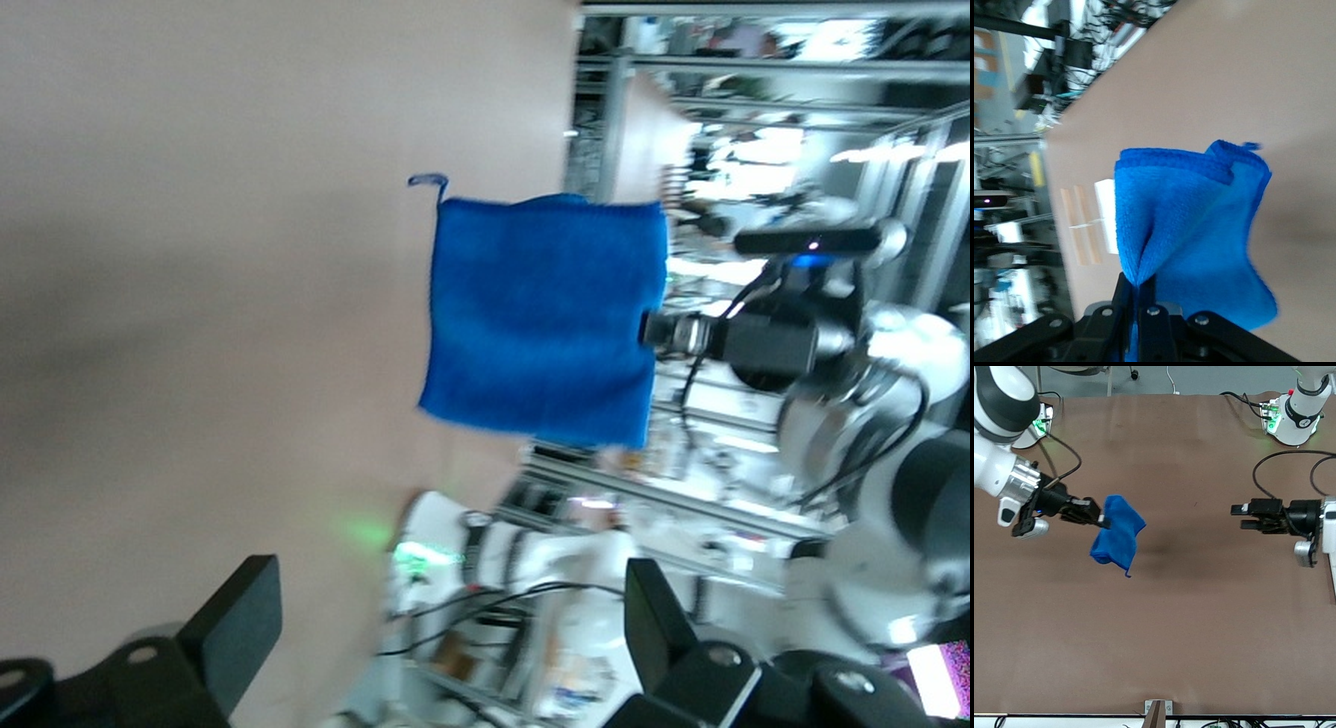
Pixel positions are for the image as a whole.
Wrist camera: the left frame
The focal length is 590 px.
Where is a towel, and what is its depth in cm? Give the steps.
Position in the image: (546, 318)
Edges: (533, 438), (555, 194)
Span in pixels = sqrt((555 - 533)**2 + (438 - 194)**2) = 245 px
True span ~ 17.0 cm
Distance = focal length * true span / span in pixels = 590 * 17.0 / 245 = 40.9 cm
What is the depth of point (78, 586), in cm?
46.8
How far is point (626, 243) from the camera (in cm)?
39.1
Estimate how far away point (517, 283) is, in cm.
40.9
